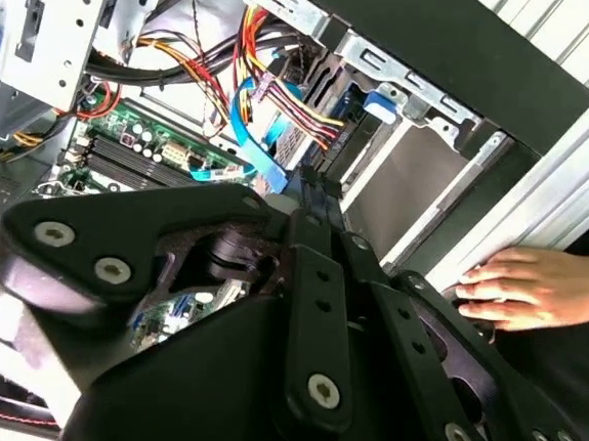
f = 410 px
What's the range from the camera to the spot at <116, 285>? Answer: 67 mm, roughly.
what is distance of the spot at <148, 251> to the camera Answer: The spot at <148, 251> sits about 77 mm away.
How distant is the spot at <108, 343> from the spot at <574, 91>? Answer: The distance is about 224 mm.
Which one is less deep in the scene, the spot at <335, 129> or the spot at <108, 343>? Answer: It looks like the spot at <108, 343> is nearer.
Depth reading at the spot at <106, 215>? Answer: 79 mm or so.
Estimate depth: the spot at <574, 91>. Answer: About 194 mm from the camera.
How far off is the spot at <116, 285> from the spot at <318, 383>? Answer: About 37 mm, straight-line.
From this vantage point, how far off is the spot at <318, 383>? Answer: Depth: 65 mm.
